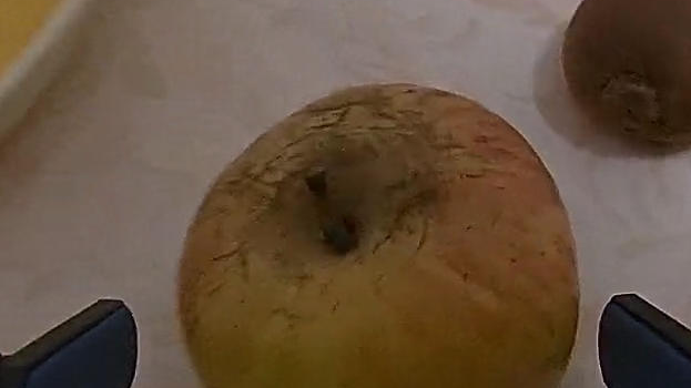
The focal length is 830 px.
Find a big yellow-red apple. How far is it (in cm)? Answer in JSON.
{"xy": [377, 286], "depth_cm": 11.7}
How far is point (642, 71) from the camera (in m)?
0.185
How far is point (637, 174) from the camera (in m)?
0.200
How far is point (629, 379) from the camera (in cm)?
12.7
